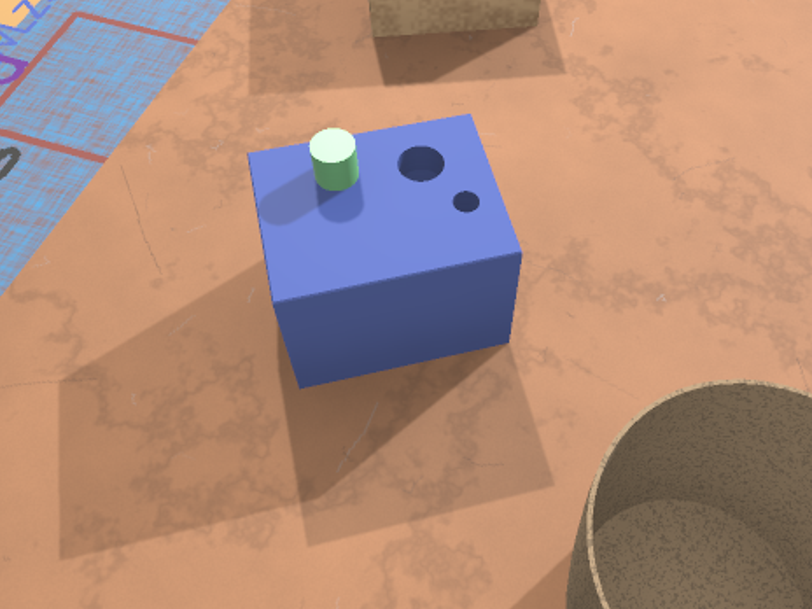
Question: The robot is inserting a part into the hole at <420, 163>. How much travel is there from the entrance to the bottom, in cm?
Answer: 1.1

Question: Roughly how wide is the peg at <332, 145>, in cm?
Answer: 1.4

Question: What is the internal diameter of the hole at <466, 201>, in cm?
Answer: 0.8

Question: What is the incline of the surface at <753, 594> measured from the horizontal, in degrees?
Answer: 0

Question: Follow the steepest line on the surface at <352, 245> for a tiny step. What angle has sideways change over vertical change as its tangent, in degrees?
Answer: 90

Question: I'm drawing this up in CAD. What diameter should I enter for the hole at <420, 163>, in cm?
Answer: 1.5

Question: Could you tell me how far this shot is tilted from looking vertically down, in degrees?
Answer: 32

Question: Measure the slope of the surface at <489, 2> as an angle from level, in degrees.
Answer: 90

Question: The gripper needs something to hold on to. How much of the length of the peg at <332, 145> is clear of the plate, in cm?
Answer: 1.3

